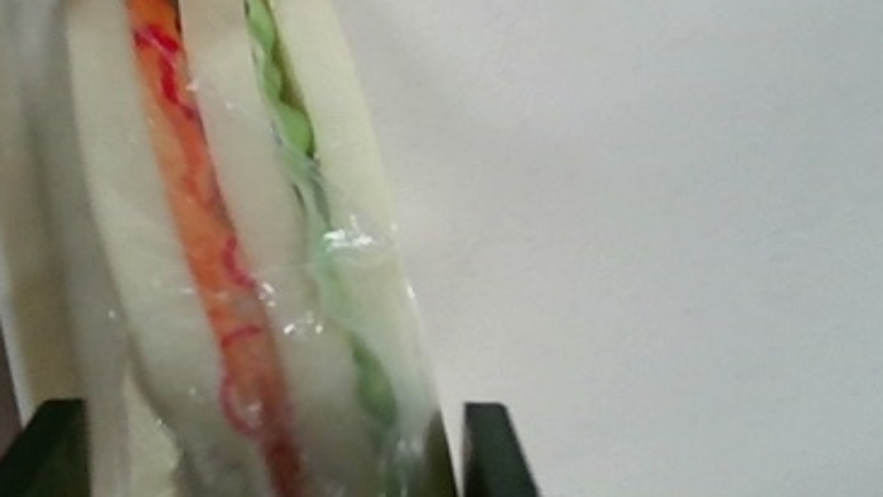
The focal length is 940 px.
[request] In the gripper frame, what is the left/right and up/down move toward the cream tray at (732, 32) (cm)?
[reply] Right: 10.1 centimeters, up: 6.7 centimeters.
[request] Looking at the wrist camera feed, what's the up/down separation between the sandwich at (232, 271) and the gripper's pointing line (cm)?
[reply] Up: 3.8 centimeters.
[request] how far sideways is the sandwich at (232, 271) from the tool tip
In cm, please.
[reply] Left: 0.5 centimeters.
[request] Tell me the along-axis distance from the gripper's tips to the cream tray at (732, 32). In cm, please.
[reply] 6.3 centimeters.
